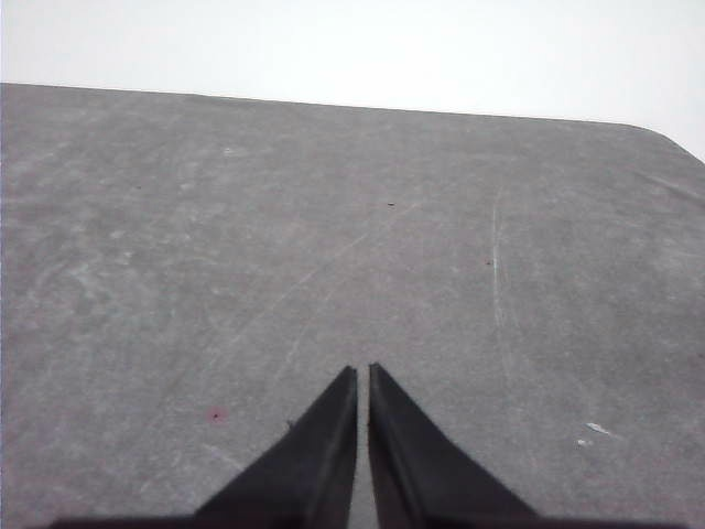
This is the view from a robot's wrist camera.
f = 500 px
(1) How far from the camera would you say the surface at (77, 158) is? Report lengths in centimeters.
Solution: Somewhere near 49.1 centimeters.
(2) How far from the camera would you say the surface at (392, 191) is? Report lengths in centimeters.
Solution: Somewhere near 47.5 centimeters.
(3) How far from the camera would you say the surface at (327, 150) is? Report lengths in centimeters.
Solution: Somewhere near 55.2 centimeters.
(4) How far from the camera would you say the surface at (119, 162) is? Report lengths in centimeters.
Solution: Somewhere near 48.7 centimeters.
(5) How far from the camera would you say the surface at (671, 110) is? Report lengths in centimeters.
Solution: Somewhere near 68.9 centimeters.
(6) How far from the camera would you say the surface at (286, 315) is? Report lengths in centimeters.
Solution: Somewhere near 31.5 centimeters.
